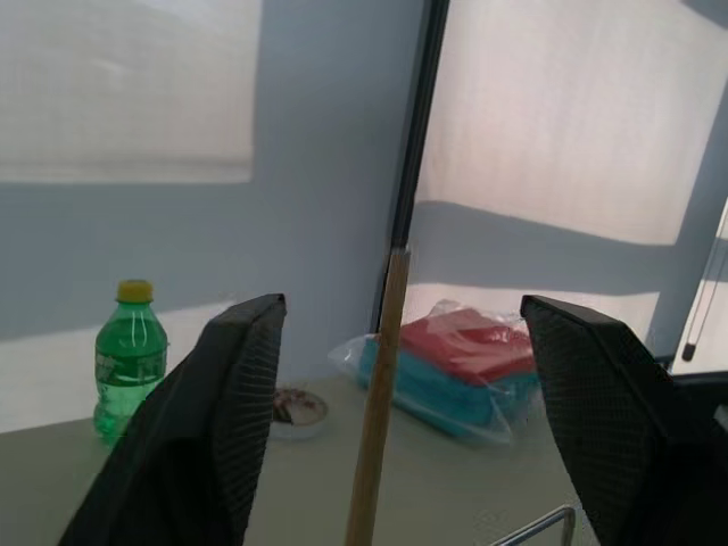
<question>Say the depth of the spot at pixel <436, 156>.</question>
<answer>35.1 inches.</answer>
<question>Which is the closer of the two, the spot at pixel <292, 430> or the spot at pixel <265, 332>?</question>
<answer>The spot at pixel <265, 332>.</answer>
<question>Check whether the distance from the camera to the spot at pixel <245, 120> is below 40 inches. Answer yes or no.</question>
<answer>Yes.</answer>
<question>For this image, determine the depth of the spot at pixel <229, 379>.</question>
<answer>2.6 inches.</answer>
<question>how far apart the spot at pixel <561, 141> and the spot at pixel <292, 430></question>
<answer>36.7 inches.</answer>
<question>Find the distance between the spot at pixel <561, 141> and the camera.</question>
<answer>41.8 inches.</answer>
